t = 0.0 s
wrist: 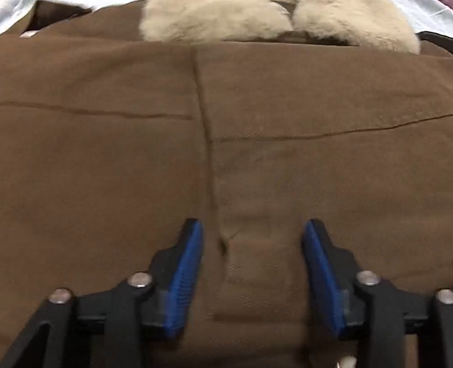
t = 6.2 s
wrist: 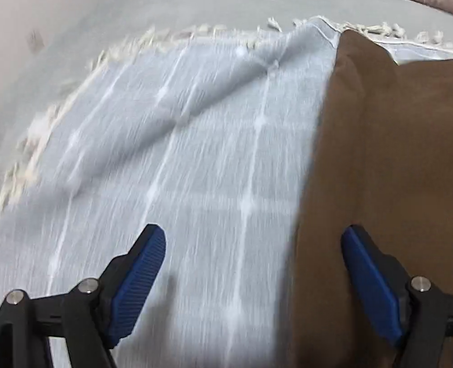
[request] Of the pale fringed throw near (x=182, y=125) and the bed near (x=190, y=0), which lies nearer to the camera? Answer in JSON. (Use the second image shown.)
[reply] {"estimate": "pale fringed throw"}
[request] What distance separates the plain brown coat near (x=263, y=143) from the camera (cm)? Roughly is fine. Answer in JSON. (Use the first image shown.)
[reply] {"estimate_cm": 14}
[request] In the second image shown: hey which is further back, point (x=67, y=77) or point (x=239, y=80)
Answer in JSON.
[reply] {"estimate": "point (x=67, y=77)"}
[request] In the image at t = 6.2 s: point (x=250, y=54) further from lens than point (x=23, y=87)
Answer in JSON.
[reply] {"estimate": false}
